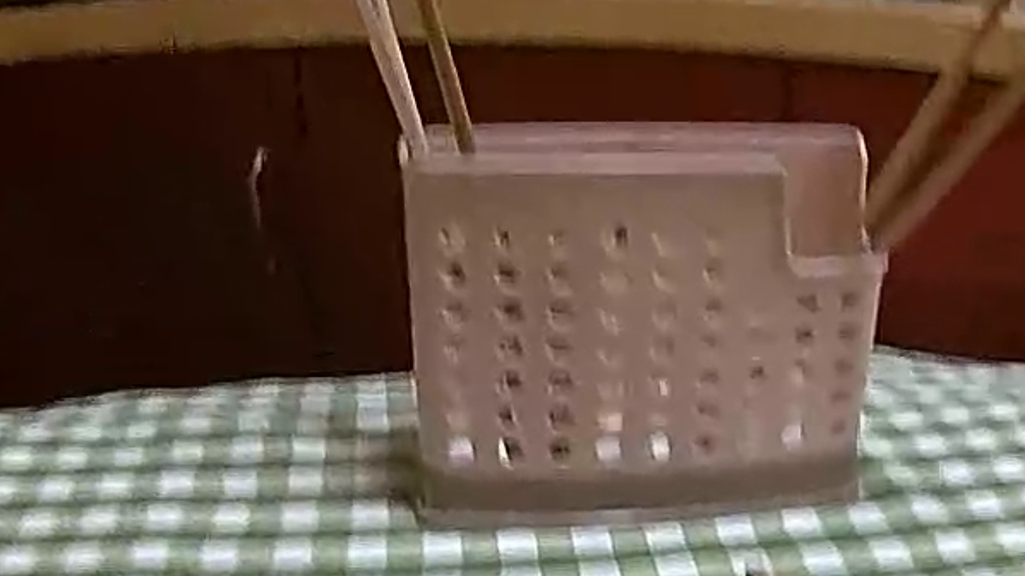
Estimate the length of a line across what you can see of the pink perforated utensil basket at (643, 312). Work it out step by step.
True span: about 17.8 cm
Edge pixels: (414, 326), (876, 308)
Span in the image = sqrt((876 - 414)^2 + (326 - 308)^2) = 462 px
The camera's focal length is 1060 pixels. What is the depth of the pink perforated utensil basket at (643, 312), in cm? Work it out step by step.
Distance from the camera = focal length * true span / span in the image = 1060 * 17.8 / 462 = 40.8 cm
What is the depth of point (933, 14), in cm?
66.1
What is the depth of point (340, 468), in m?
0.456
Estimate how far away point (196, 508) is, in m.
0.419
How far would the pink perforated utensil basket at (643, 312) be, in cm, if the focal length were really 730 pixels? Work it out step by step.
Distance from the camera = focal length * true span / span in the image = 730 * 17.8 / 462 = 28.1 cm
